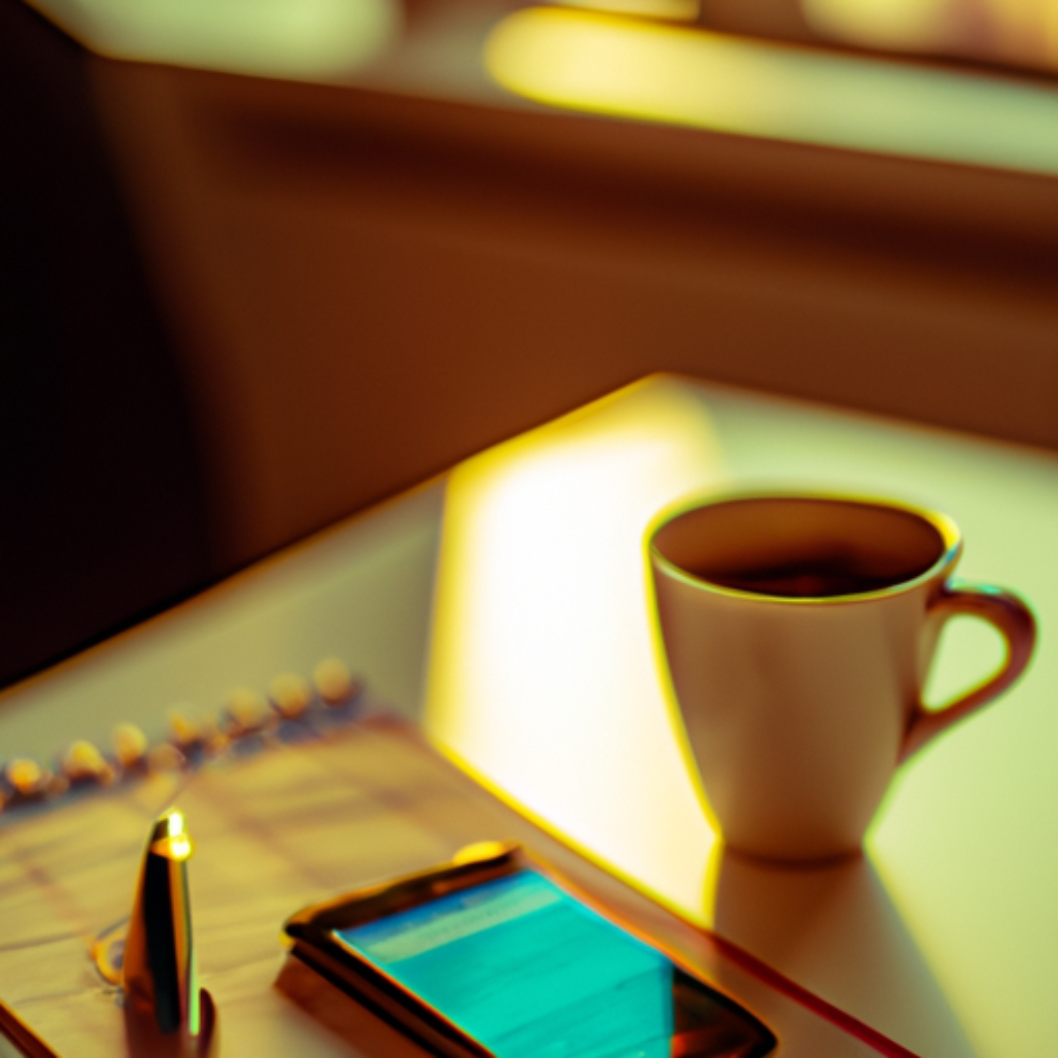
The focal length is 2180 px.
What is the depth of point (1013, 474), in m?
0.852
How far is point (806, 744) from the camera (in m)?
0.577
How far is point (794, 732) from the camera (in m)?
0.575
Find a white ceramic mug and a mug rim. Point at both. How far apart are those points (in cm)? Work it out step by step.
White ceramic mug: at (811, 654), depth ~ 56.2 cm
Mug rim: at (806, 494), depth ~ 62.5 cm
Offset in the image plane ~ 4.3 cm
Depth offset = 62.5 - 56.2 = 6.3 cm
Distance = sqrt(offset in the image plane**2 + depth offset**2) = sqrt(4.3**2 + 6.3**2) = 7.6 cm
